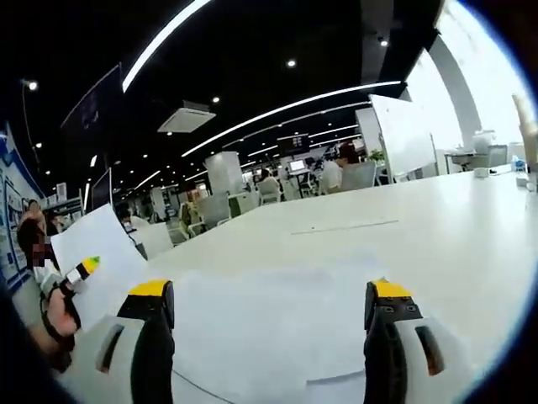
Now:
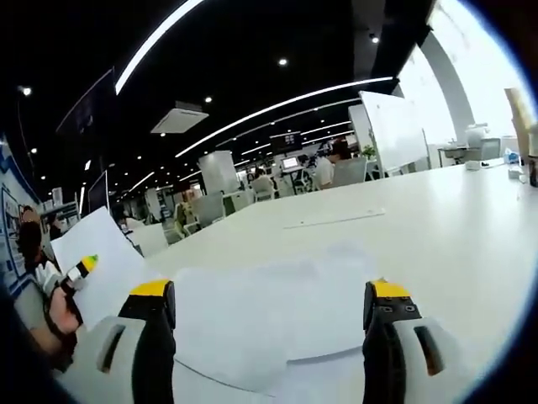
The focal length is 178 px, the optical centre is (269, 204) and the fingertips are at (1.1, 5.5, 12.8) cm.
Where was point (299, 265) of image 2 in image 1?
[306, 273]
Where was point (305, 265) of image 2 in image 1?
[313, 273]
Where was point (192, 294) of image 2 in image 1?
[194, 298]
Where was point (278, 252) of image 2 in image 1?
[288, 258]
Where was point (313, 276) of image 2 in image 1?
[321, 285]
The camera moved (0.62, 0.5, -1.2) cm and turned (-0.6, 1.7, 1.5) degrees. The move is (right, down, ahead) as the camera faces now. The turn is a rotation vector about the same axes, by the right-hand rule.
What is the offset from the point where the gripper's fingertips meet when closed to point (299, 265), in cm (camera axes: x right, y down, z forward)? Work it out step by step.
In image 1: (306, 273)
Lens distortion: small
With the camera's turn undone = (306, 273) rotated by (0.6, -1.7, -1.5) degrees = (302, 270)
Parallax in y = 270 − 265 = 5 px, too small to triangulate
Depth by eye ≈ 28.2 cm
Right of the camera ≈ 5.1 cm
Down from the camera ≈ 10.2 cm
From the fingertips = (right, down, depth) − fingertips = (5.1, 10.2, 28.2) − (1.1, 5.5, 12.8) = (4.0, 4.7, 15.4) cm
Is that point where the fingertips would close? no
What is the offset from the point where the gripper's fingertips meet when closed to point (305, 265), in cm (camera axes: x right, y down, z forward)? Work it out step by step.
In image 1: (313, 273)
Lens distortion: small
With the camera's turn undone = (313, 273) rotated by (0.6, -1.7, -1.5) degrees = (309, 269)
Parallax in x = 309 − 305 = 4 px, too small to triangulate
Depth by eye ≈ 27.8 cm
Right of the camera ≈ 6.0 cm
Down from the camera ≈ 10.2 cm
From the fingertips = (right, down, depth) − fingertips = (6.0, 10.2, 27.8) − (1.1, 5.5, 12.8) = (4.9, 4.7, 15.0) cm
Is that point where the fingertips would close? no
